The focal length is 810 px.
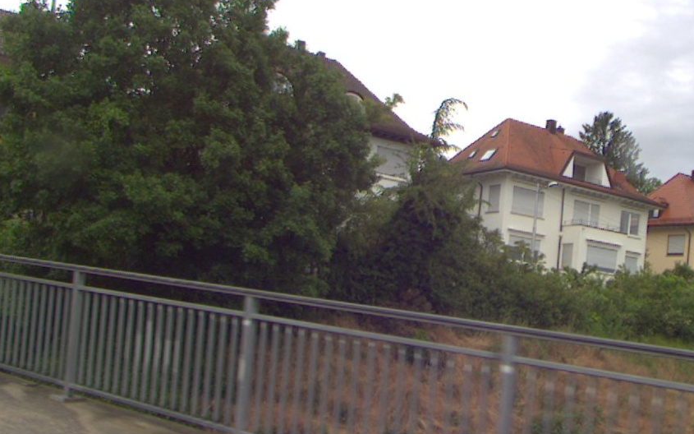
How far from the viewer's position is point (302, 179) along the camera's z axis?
71.3 feet

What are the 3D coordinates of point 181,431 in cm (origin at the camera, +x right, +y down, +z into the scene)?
(-361, 453, 1800)

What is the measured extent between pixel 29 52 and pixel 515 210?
41.6m

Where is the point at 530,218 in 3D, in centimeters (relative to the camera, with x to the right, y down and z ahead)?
(1276, 2, 5555)

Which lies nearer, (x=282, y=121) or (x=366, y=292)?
(x=282, y=121)

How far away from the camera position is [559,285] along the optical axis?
94.3ft

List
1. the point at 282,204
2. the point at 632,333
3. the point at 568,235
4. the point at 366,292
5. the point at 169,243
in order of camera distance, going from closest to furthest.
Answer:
the point at 169,243 → the point at 282,204 → the point at 366,292 → the point at 632,333 → the point at 568,235

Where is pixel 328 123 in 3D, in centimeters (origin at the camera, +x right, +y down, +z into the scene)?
(-35, -201, 1897)

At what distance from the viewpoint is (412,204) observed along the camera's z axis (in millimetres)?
23732

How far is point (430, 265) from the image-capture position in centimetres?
2418

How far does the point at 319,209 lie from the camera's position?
18.6m

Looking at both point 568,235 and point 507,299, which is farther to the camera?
point 568,235

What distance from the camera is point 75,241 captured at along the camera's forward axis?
16676 millimetres

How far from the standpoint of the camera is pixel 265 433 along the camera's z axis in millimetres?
18932

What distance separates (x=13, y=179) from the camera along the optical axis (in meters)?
17.0

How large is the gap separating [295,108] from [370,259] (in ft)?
21.7

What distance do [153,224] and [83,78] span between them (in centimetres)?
321

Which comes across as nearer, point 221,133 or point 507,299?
point 221,133

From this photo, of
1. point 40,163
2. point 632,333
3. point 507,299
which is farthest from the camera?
point 632,333

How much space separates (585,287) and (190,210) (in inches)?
684

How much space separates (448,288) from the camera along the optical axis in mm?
26050

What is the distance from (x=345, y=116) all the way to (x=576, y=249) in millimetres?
39942

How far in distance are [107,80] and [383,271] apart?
9993mm
